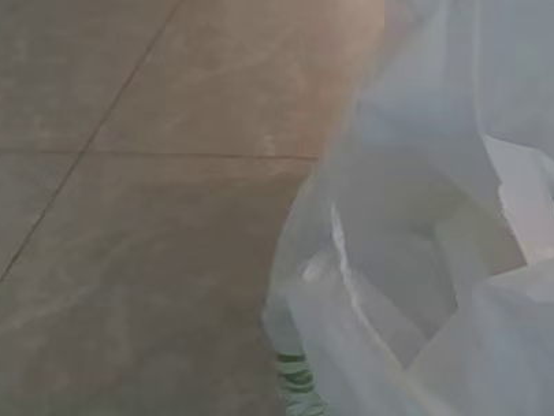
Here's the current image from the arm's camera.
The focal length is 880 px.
**Question:** Need depth of point (18,375) from the camera. Answer in metres.
**Answer:** Maybe 1.08 meters.

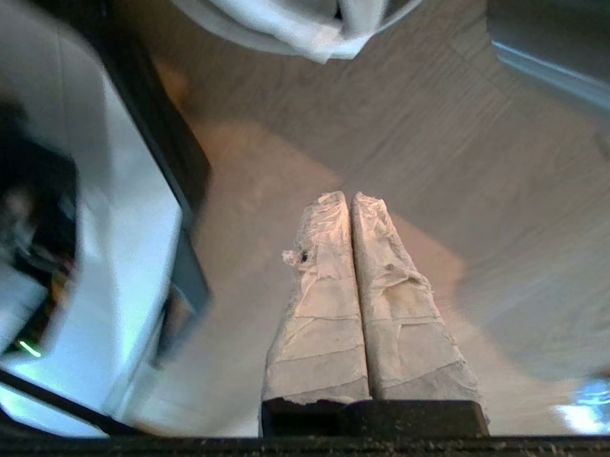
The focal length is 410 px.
**Question:** Need depth of point (82,181) from the camera. Answer in metres.
**Answer:** Maybe 0.37 meters.

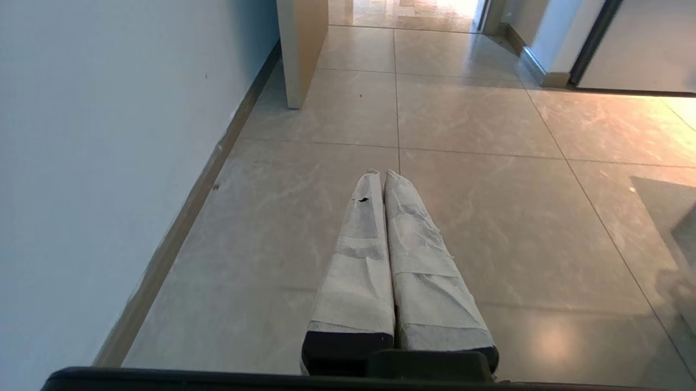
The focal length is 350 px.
**Question:** Need depth of point (336,150) from the camera. Answer in metres.
**Answer:** Maybe 1.27 meters.

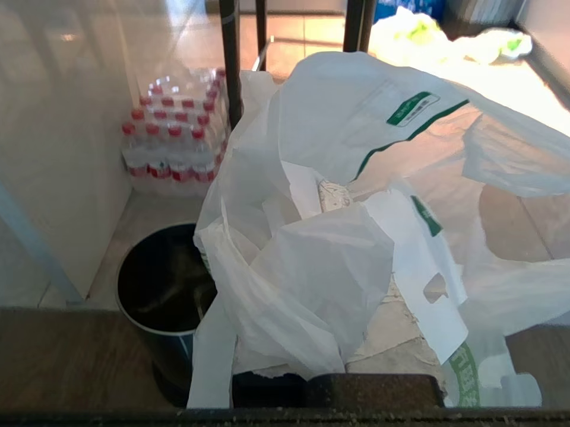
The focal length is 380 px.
**Question:** Need depth of point (509,71) from the camera. Answer in metres.
**Answer:** Maybe 1.70 meters.

